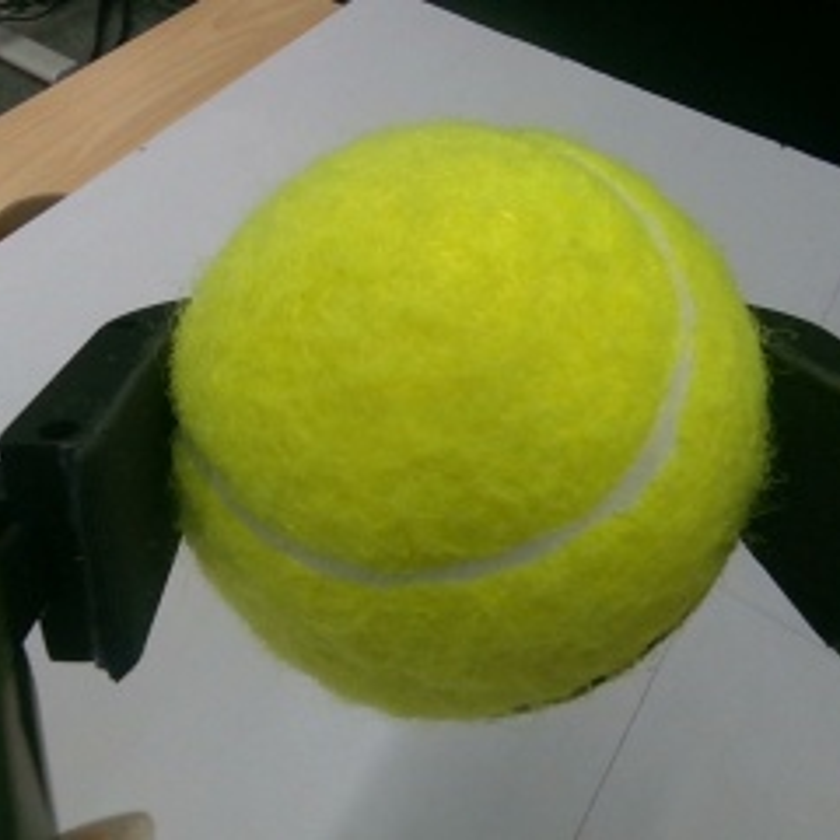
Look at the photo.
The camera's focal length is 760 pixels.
Quick one: is the yellow-green tennis ball under 2 inches wide?
=> No
